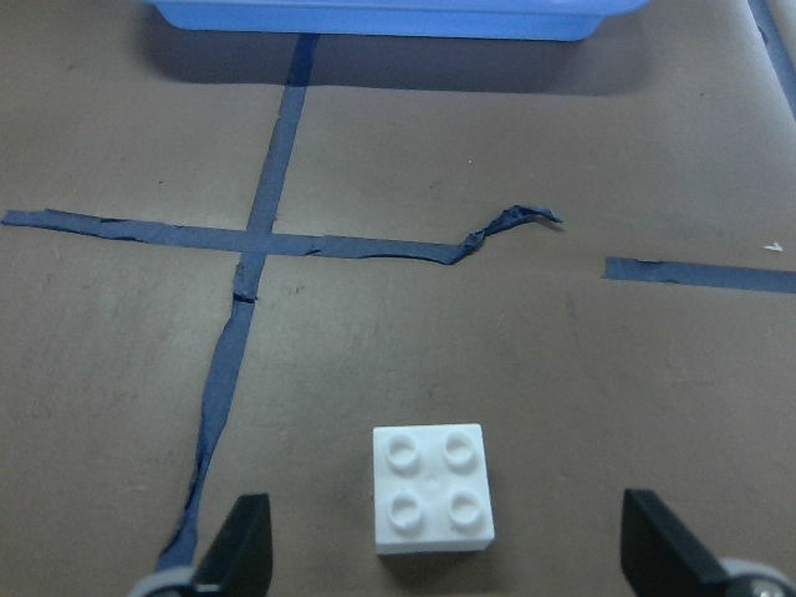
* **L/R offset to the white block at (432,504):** Left by 0.004 meters.
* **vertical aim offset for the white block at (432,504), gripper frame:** Up by 0.004 meters.
